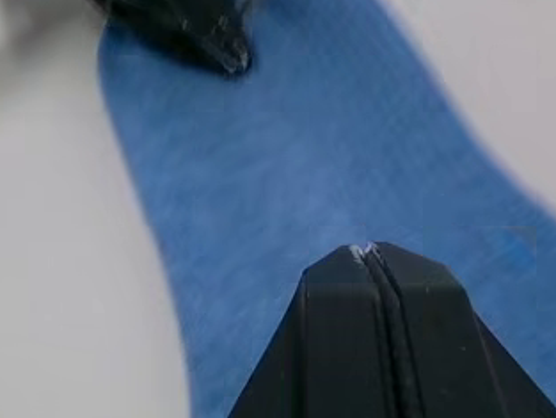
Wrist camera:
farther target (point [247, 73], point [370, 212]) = point [247, 73]
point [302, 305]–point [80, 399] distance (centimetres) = 8.7
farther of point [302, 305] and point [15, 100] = point [15, 100]
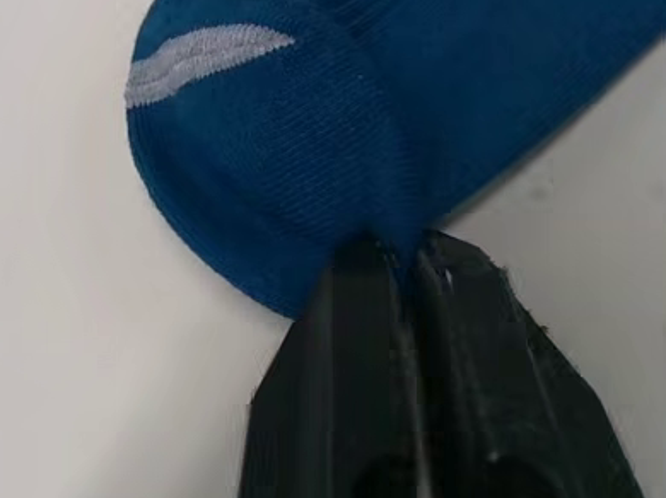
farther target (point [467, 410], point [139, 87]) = point [139, 87]
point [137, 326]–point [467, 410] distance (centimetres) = 6.3
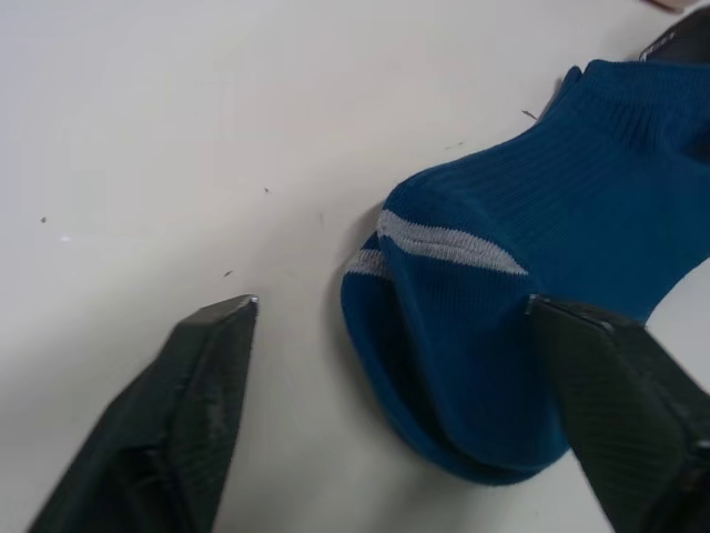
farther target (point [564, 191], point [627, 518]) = point [564, 191]
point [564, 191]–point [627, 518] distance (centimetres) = 9.4
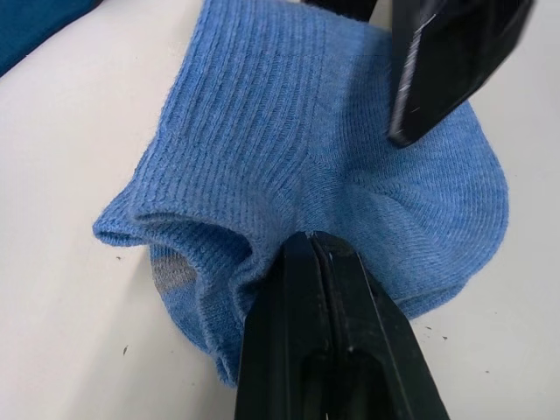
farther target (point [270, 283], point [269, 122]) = point [269, 122]
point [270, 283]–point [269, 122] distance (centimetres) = 4.8
